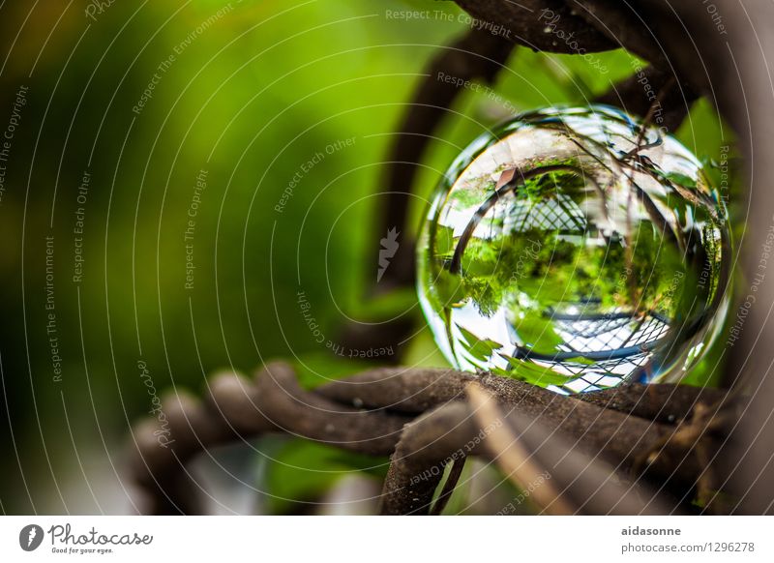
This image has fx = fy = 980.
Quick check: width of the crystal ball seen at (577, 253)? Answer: The physical width of the crystal ball seen at (577, 253) comes out to 7.8 cm.
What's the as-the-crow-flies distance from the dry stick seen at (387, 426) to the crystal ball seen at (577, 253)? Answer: distance from the dry stick seen at (387, 426) to the crystal ball seen at (577, 253) is roughly 7.3 cm
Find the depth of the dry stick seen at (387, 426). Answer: The photo places the dry stick seen at (387, 426) at a depth of 27.2 cm.
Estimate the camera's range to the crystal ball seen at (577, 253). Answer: The crystal ball seen at (577, 253) appears at a camera distance of 24.2 cm.
